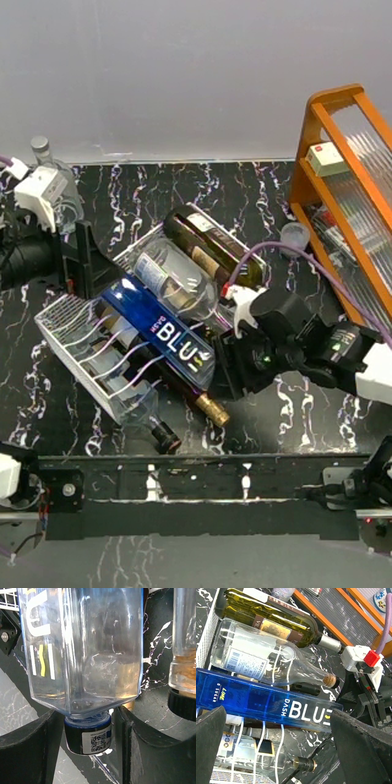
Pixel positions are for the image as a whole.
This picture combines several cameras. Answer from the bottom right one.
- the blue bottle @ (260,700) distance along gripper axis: 3 inches
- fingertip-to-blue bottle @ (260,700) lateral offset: 1 inch left
